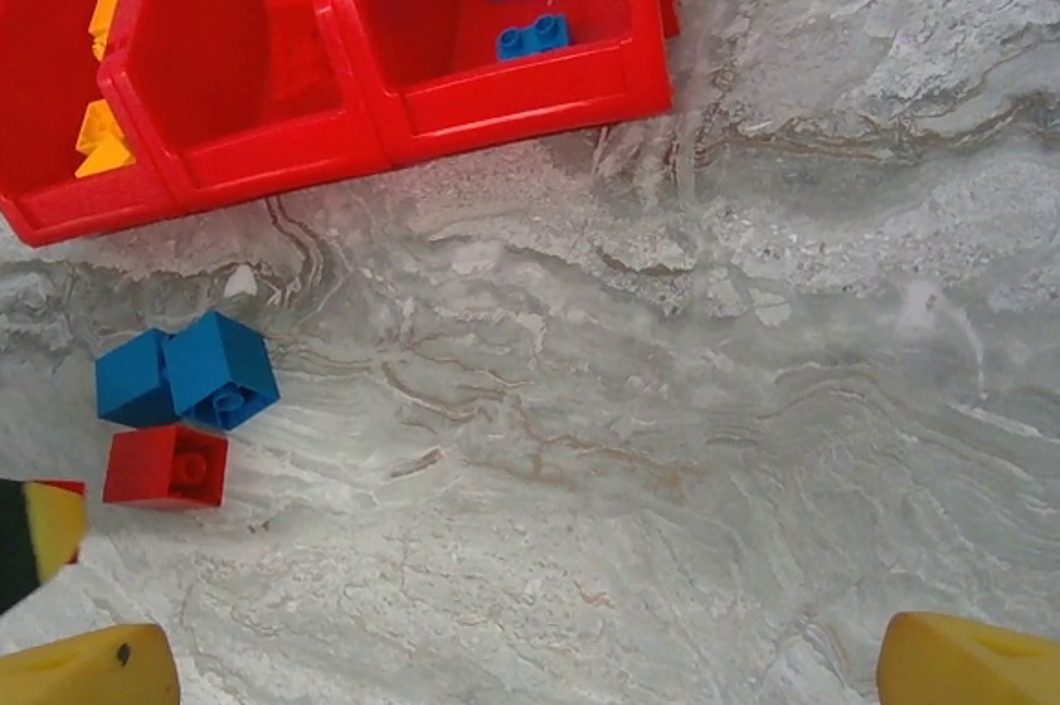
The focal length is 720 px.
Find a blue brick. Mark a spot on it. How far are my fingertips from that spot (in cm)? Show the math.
Where the fingertips would meet: at (528, 654), depth ≈ 9.3 cm
Blue brick: at (217, 362), depth ≈ 30.7 cm
Forward = object depth - fingertip depth = 30.7 - 9.3 = 21.4 cm
Right of the fingertips ≈ -13.1 cm
Down from the fingertips ≈ -4.4 cm
Distance = √(forward² + right² + down²) = √(21.4² + (-13.1)² + (-4.4)²) = 25.5 cm
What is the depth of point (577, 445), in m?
0.267
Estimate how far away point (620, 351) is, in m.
0.271
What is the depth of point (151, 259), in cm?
39.6
